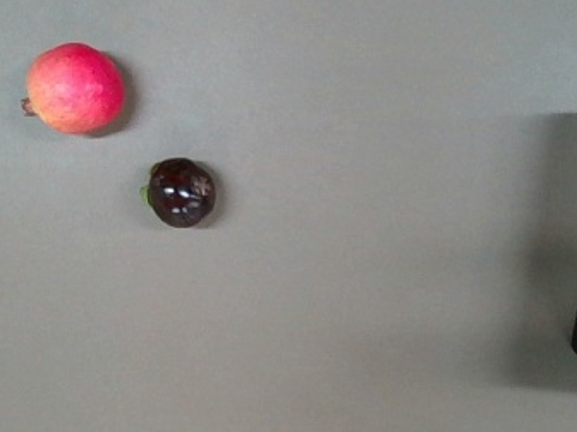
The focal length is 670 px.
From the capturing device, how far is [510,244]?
61.3 centimetres

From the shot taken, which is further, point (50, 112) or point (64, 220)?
point (64, 220)

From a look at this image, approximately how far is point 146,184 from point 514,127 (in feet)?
1.10

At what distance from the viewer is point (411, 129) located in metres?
0.61

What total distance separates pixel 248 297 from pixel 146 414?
15.6 cm

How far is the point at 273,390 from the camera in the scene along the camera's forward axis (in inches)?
24.78

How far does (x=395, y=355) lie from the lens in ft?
2.04

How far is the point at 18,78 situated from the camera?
618 millimetres

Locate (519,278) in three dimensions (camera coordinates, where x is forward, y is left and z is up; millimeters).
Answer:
(615, -212, -58)

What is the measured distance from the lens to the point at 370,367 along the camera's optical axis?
0.62m

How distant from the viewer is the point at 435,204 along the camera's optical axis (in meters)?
0.61

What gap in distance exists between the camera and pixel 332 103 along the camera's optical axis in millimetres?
608

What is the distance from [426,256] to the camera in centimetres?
61.5

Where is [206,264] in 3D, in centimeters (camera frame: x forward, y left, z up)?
(62.3, 7.7, -4.7)

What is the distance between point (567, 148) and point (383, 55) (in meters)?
0.18

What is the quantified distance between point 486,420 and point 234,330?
25.6 cm

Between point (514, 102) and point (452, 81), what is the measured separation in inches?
2.27

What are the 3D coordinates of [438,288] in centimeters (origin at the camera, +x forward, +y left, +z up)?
(61.7, -13.9, -6.8)

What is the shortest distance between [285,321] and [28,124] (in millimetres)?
303

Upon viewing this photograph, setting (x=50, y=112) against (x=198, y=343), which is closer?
(x=50, y=112)
